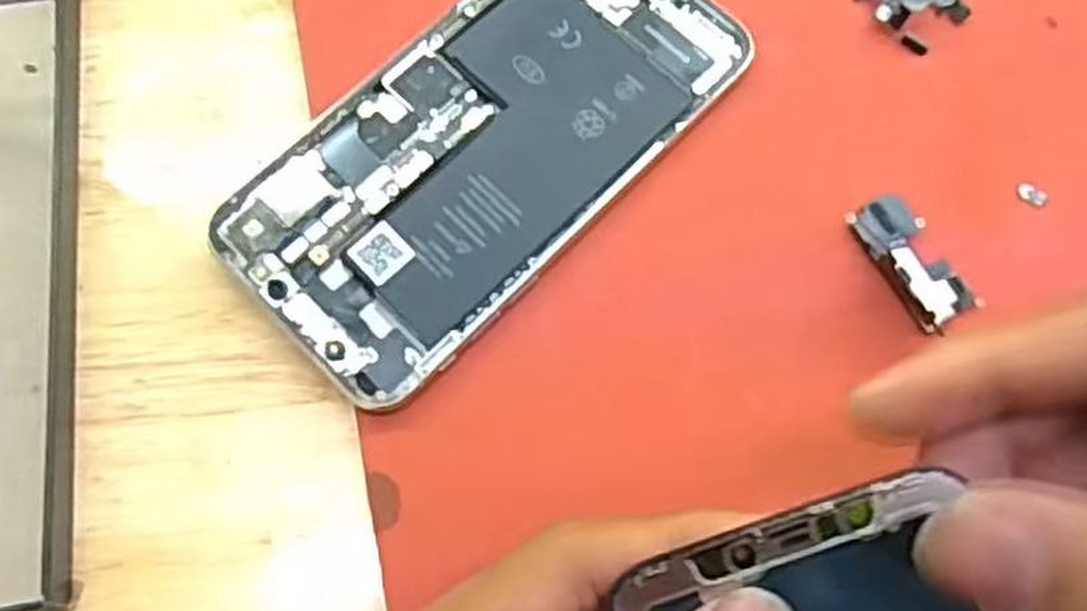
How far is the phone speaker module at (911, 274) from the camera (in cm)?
24.7
